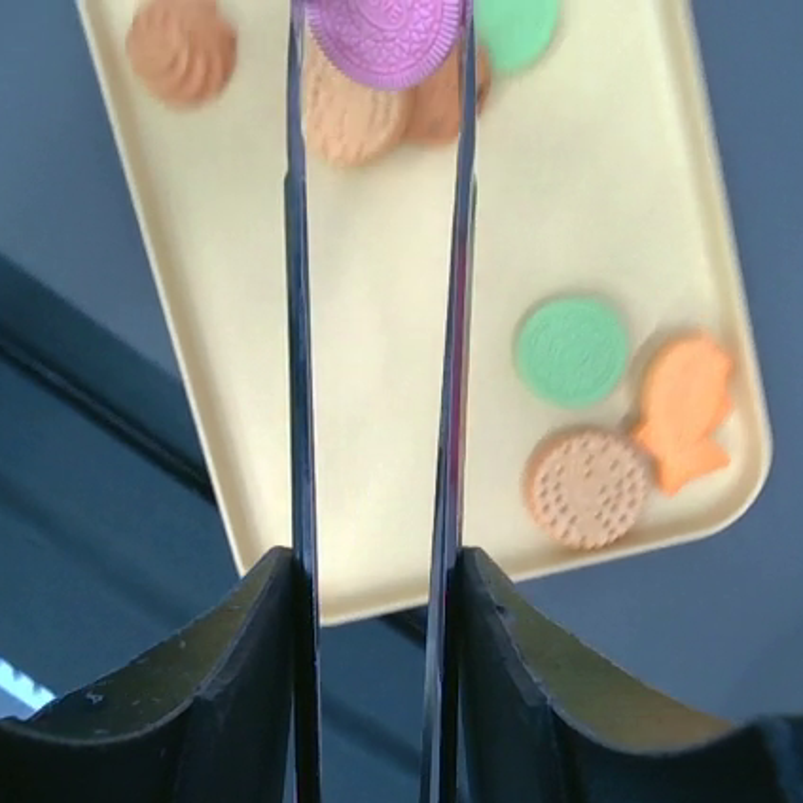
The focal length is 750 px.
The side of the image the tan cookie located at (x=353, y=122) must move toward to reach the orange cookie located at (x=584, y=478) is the right.
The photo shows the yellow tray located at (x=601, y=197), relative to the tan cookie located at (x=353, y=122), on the right.
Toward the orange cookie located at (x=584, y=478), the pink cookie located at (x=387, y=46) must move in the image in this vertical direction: down.
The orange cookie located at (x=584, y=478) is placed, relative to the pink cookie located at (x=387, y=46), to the right in this shot.
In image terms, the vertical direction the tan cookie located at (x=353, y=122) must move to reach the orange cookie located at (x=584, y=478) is down.
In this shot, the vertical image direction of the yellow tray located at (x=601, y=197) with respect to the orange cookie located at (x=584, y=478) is up.
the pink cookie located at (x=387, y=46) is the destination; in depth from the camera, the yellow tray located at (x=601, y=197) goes closer
